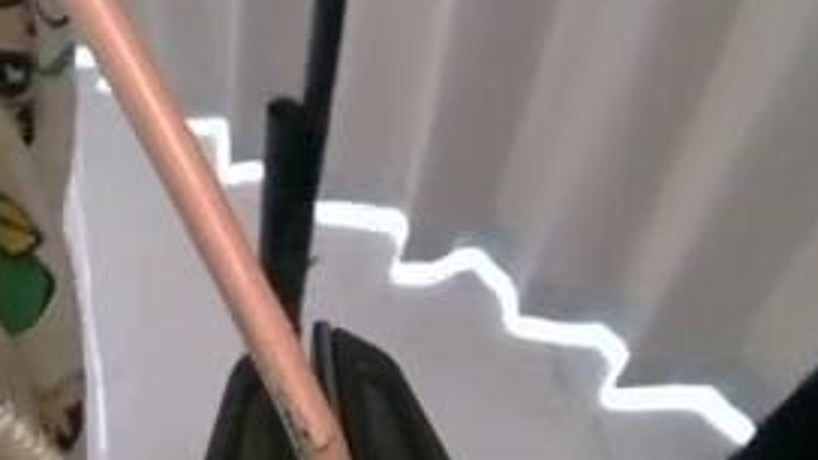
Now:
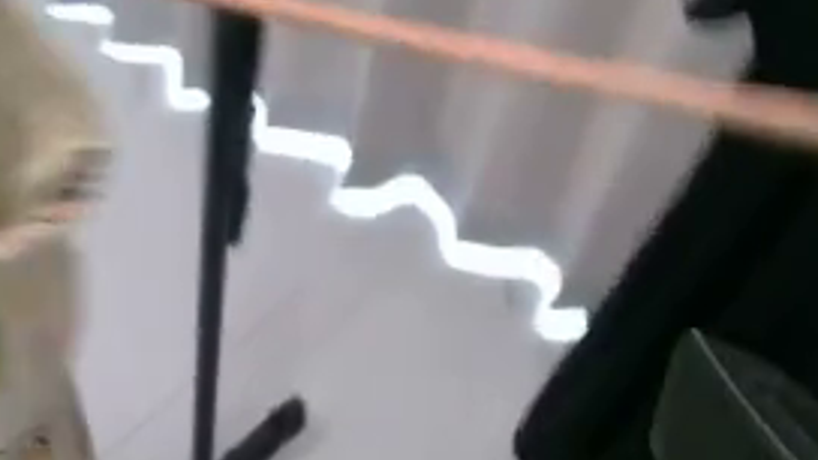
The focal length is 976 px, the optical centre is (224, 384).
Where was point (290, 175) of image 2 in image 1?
[348, 243]
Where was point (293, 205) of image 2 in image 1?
[352, 273]
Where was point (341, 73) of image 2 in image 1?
[396, 148]
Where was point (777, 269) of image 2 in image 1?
out of view
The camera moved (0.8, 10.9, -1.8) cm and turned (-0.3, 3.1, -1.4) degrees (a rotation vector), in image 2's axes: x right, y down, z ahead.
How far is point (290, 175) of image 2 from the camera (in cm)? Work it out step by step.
In image 1: (348, 243)
Lens distortion: small
Without the rotation = (348, 243) rotated by (0.3, -3.1, 1.4) degrees = (298, 241)
Parallax in y = 241 - 175 = 66 px
Pixels from centre = 241 - 384 = -143 px
Depth = (focal length * move down - pixels from centre * move ahead) / parallax = (976 * 10.9 - (-143) * (-1.8)) / 66 = (10638.4 - 257.4) / 66 = 10381 / 66 = 157.3 cm
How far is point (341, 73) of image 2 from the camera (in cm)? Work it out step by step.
In image 1: (396, 148)
Lens distortion: small
Without the rotation = (396, 148) rotated by (0.3, -3.1, 1.4) degrees = (348, 148)
Parallax in y = 148 - 73 = 75 px
Pixels from centre = 148 - 384 = -236 px
Depth = (focal length * move down - pixels from centre * move ahead) / parallax = (976 * 10.9 - (-236) * (-1.8)) / 75 = (10638.4 - 424.8) / 75 = 10213.6 / 75 = 136.2 cm
